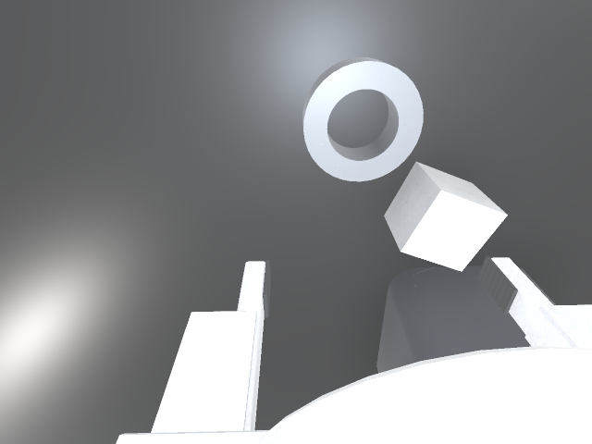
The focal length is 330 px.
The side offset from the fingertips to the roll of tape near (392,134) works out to 0.8 in to the right.
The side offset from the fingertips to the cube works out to 1.7 in to the right.
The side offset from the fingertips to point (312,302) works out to 0.5 in to the left.
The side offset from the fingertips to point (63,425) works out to 9.7 in to the left.
